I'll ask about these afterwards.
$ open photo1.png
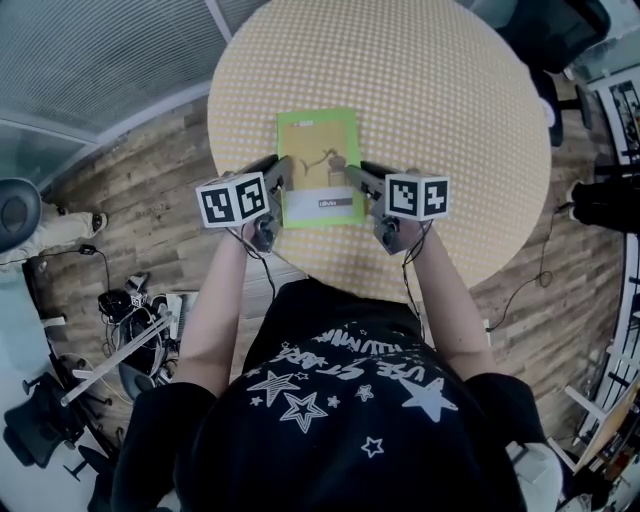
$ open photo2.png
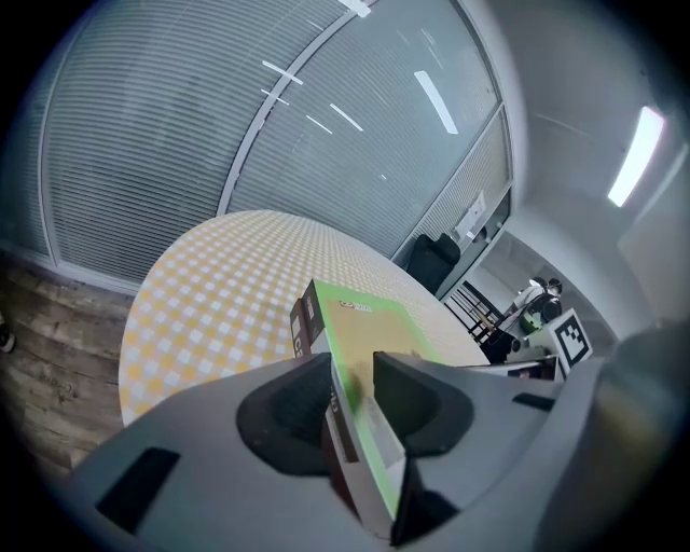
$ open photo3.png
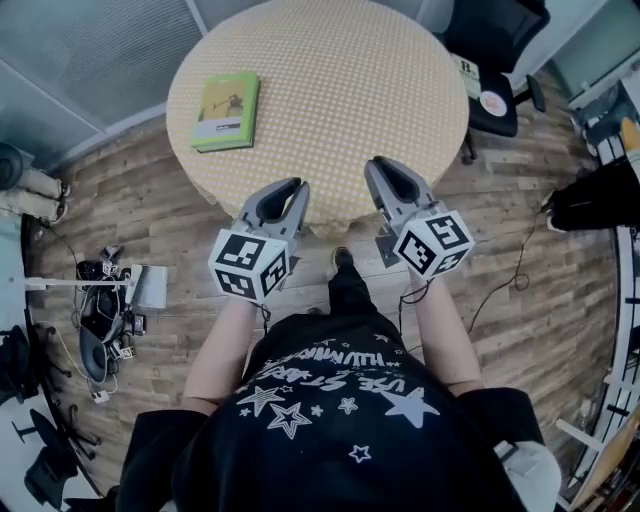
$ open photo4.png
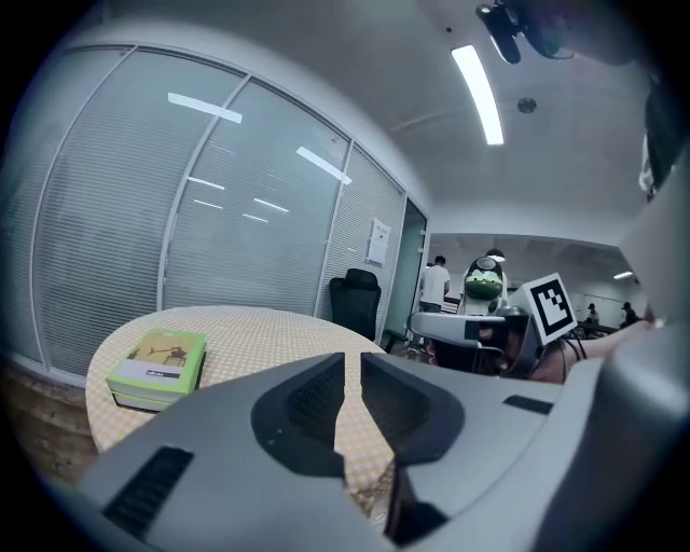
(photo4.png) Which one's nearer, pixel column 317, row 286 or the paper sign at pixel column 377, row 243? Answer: Pixel column 317, row 286.
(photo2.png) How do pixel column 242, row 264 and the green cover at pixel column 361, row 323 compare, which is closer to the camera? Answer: The green cover at pixel column 361, row 323.
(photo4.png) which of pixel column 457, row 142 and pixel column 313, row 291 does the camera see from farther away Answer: Pixel column 457, row 142.
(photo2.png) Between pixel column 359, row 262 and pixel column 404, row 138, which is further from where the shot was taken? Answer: Pixel column 404, row 138.
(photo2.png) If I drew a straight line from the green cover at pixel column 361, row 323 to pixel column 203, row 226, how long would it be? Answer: 29.8cm.
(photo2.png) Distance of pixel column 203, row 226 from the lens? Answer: 22.0cm.
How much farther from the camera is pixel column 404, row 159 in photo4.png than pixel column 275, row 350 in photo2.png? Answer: 185.0cm.
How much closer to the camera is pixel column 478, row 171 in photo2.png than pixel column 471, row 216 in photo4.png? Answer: 124.2cm.
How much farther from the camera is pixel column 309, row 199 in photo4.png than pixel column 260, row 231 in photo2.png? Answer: 86.3cm.
